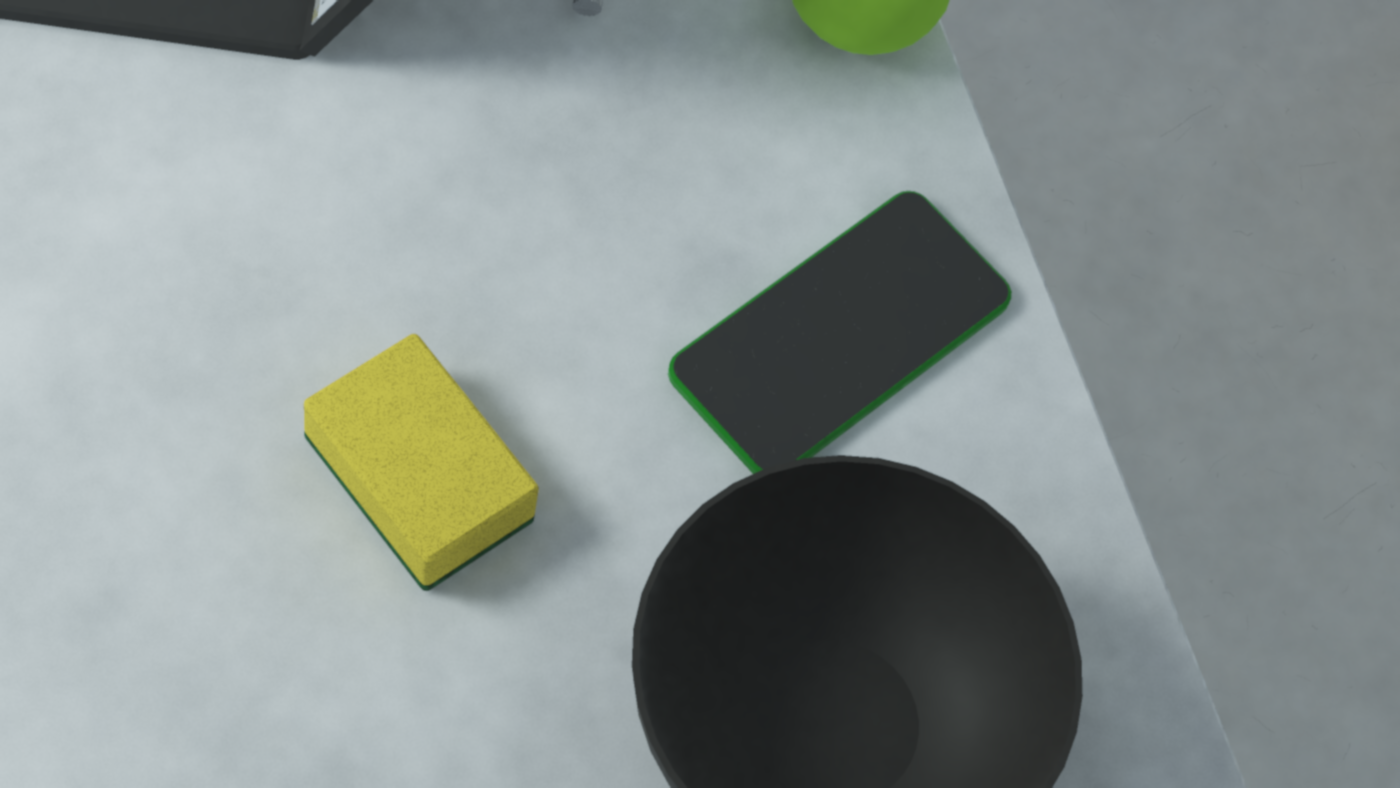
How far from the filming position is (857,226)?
142.0cm

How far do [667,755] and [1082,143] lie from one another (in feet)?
4.166

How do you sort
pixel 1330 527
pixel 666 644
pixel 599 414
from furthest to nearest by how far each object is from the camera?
pixel 1330 527, pixel 599 414, pixel 666 644

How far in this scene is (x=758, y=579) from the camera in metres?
1.321

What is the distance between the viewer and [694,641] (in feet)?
4.279

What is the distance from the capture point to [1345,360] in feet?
7.792

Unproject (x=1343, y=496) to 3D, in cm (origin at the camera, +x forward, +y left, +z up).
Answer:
(232.2, -49.4, -7.9)

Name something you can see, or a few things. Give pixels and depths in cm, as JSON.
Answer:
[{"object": "phone", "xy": [839, 333], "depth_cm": 139.4}]

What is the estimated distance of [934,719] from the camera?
1.318 metres

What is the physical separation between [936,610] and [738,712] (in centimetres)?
9.8

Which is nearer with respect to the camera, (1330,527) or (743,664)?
(743,664)

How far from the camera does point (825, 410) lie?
1.375 meters

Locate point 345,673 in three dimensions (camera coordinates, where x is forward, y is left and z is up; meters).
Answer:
(1.304, 0.153, -0.120)

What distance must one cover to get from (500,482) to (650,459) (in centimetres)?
8.3

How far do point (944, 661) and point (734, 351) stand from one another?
0.573ft

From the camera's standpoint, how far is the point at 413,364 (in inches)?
52.44

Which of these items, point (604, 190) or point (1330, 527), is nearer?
point (604, 190)

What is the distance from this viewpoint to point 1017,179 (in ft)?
7.922
